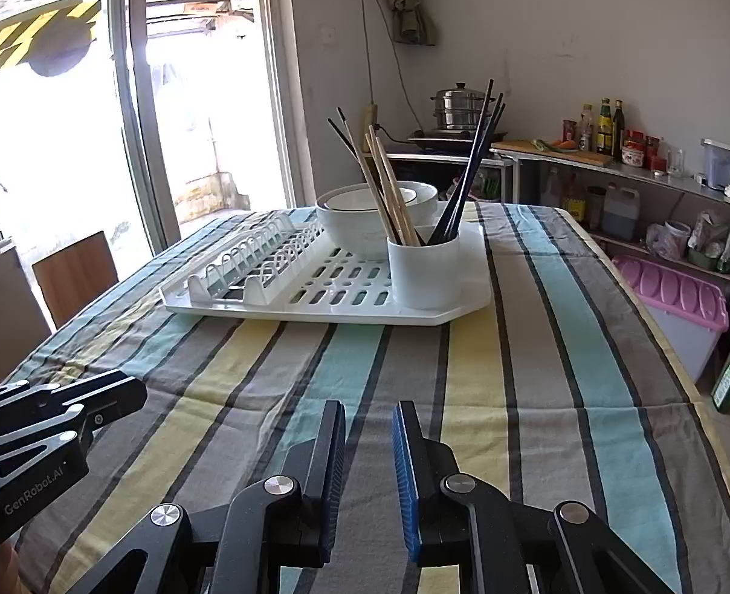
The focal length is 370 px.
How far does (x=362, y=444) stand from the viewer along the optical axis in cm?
22.5

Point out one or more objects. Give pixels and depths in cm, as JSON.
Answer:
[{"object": "white cup", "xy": [425, 272], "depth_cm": 32.5}, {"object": "white dish rack", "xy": [223, 303], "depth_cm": 39.7}, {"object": "pink bin", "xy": [675, 305], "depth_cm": 95.1}]

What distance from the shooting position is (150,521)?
0.059 m

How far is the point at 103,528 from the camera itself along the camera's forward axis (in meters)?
0.161

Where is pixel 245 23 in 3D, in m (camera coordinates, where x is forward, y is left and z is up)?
(2.352, 0.981, 2.284)

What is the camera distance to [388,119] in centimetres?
172.9

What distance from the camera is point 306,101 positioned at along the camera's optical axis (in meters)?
1.405

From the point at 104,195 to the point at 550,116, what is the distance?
6.187 ft

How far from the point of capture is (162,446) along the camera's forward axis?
0.750 feet

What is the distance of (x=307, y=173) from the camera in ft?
5.123

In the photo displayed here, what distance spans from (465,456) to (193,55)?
345.5cm

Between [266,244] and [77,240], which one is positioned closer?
[266,244]

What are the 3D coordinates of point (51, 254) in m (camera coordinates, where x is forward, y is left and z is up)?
(0.896, 1.031, 0.158)

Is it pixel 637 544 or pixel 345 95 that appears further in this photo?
pixel 345 95

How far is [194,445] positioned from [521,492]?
21.8cm

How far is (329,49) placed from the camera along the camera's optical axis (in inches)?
54.11

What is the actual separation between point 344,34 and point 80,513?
1.820m

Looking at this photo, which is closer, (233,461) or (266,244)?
(233,461)
